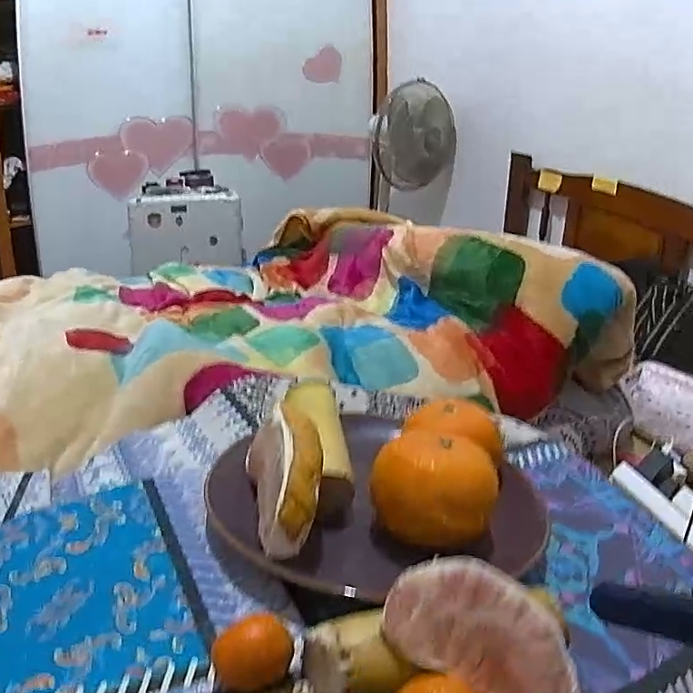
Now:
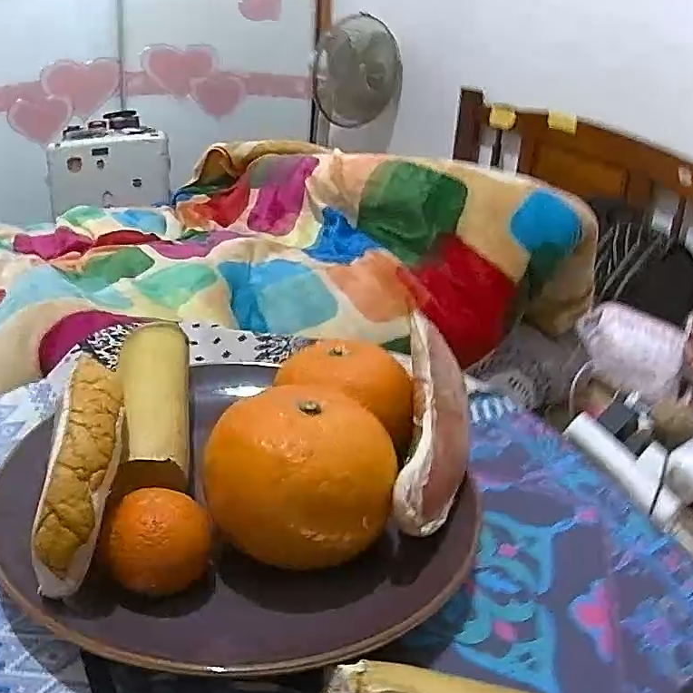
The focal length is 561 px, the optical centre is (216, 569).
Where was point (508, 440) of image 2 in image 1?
[564, 476]
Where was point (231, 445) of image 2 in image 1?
[394, 464]
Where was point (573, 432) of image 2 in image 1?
[616, 477]
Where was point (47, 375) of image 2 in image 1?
[191, 414]
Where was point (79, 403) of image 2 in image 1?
[296, 428]
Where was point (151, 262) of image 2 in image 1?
[257, 322]
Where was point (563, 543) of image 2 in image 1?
[605, 546]
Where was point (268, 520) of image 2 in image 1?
[423, 512]
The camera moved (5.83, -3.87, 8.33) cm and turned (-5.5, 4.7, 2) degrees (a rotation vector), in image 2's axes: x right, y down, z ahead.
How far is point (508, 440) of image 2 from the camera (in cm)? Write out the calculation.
Match in image 1: (564, 476)
Lens distortion: too large to triangulate
Depth ≈ 26.4 cm
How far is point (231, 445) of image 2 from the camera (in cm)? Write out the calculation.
Match in image 1: (394, 464)
Lens distortion: too large to triangulate
Depth ≈ 17.1 cm
